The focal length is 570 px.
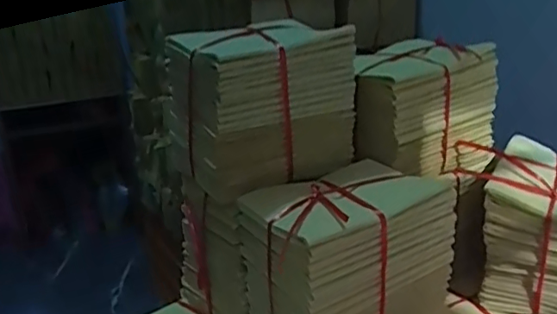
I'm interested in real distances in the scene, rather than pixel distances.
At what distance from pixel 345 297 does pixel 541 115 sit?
55.5cm

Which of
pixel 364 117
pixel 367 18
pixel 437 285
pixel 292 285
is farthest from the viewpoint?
pixel 367 18

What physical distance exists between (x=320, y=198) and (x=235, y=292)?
14.7 centimetres

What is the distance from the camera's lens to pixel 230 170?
54.5 centimetres

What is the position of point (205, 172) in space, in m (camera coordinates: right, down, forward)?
(-0.071, 0.015, 0.555)

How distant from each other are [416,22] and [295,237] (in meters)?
1.178

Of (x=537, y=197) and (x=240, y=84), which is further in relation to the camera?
(x=537, y=197)

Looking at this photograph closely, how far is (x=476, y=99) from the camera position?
61.7cm

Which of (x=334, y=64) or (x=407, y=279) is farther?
(x=334, y=64)

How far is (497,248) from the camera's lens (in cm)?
58.5

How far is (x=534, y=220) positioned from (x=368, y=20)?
37.33 inches

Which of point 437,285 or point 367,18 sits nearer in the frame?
point 437,285

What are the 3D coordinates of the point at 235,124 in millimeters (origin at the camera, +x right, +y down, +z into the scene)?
(-39, -29, 514)

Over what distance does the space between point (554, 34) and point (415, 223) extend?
46.4cm

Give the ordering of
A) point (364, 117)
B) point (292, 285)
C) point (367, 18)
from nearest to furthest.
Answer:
point (292, 285)
point (364, 117)
point (367, 18)

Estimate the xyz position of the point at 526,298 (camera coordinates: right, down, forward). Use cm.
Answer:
(26.0, 14.9, 59.6)

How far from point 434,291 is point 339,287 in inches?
4.37

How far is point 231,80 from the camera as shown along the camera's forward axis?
19.46 inches

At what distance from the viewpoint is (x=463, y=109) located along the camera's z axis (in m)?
0.611

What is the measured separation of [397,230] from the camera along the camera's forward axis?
47.7cm

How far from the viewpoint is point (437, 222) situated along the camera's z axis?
0.499 metres

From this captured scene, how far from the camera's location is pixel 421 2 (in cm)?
144.6

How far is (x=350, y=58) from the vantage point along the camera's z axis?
0.559 metres
